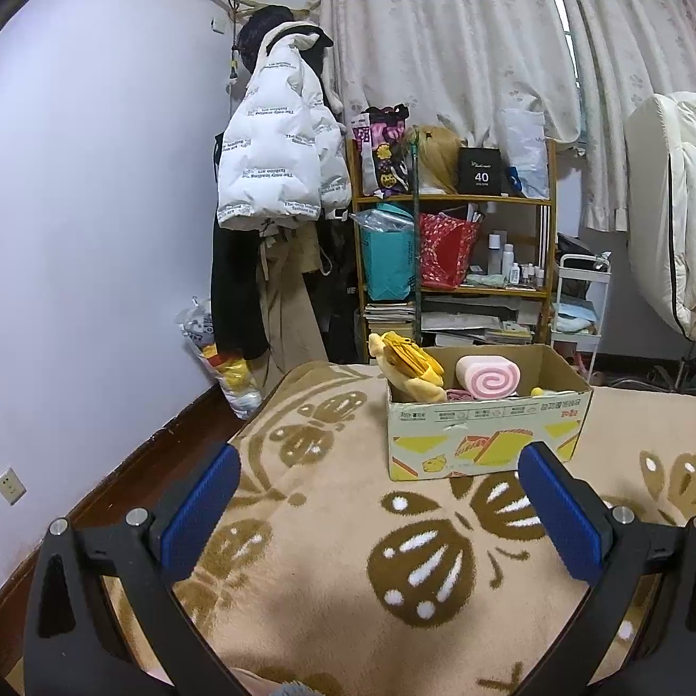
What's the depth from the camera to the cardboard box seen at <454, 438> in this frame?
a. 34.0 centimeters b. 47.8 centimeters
a
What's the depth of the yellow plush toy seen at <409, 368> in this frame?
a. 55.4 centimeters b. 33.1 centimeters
b
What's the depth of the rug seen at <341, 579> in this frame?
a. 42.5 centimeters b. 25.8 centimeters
b
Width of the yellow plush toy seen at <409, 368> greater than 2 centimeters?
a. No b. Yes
b
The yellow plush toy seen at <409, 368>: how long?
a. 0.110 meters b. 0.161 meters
a
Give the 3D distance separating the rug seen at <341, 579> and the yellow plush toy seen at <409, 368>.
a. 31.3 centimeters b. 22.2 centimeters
b
